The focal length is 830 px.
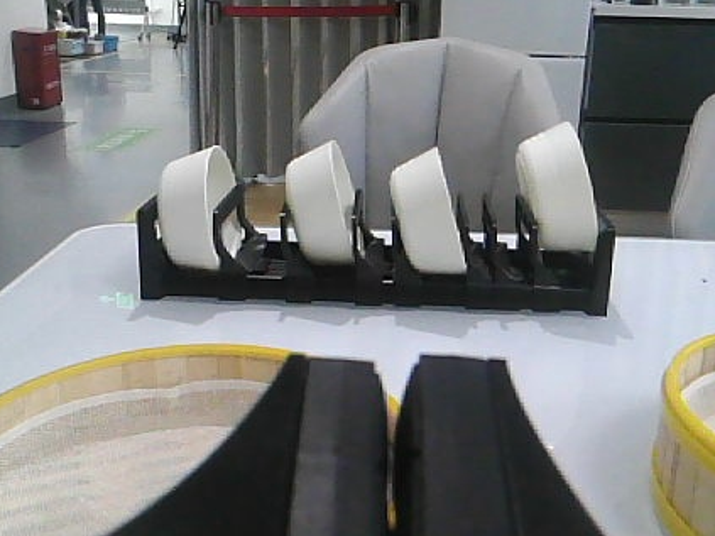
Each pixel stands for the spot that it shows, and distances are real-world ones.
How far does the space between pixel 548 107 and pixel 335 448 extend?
142.9cm

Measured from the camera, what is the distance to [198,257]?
2.345 ft

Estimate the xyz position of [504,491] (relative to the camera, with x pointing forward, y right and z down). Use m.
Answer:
(0.086, 0.015, 0.023)

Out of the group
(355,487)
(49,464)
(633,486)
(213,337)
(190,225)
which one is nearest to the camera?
(355,487)

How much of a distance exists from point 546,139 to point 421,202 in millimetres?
127

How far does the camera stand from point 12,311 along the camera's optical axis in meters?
0.696

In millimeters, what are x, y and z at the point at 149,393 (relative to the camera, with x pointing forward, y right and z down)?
(486, -119, 71)

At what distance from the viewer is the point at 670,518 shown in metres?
0.424

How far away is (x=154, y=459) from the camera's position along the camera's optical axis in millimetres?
453

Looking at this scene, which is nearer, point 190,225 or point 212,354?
point 212,354

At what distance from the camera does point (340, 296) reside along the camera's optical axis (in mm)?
717

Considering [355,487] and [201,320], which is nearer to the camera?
[355,487]

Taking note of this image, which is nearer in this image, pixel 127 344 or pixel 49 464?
pixel 49 464

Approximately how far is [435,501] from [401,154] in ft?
4.939

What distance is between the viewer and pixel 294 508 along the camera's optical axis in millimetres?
83

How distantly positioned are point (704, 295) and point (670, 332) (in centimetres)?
11.0

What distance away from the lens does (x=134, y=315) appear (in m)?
0.693

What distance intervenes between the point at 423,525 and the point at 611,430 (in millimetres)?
480

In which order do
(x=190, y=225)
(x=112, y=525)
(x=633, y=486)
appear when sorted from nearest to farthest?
(x=112, y=525), (x=633, y=486), (x=190, y=225)

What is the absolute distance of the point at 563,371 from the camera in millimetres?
608

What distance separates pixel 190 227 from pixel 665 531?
0.440m

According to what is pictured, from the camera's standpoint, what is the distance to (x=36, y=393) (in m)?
0.447

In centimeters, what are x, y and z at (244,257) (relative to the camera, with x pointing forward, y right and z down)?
(75.3, -10.2, -0.9)
